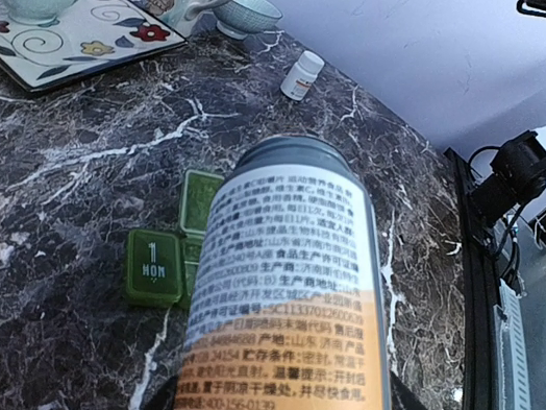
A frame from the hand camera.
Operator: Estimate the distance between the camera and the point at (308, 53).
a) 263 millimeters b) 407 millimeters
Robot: b
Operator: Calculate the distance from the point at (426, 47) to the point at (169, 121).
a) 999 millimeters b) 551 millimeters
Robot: b
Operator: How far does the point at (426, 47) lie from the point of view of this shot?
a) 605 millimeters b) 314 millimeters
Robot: a
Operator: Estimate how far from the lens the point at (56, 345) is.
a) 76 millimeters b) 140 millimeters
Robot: b
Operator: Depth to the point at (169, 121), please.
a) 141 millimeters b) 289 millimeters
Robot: b
